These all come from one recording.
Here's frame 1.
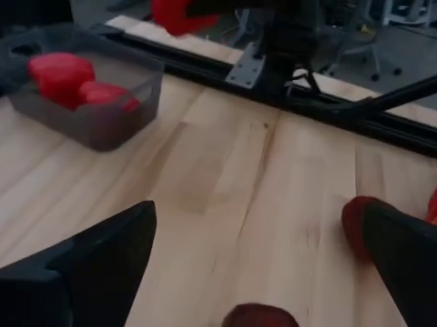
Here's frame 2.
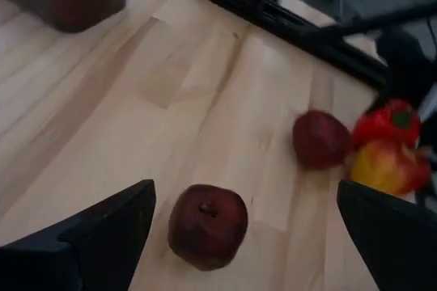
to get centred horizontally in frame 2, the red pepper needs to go left.
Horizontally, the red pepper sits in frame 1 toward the left.
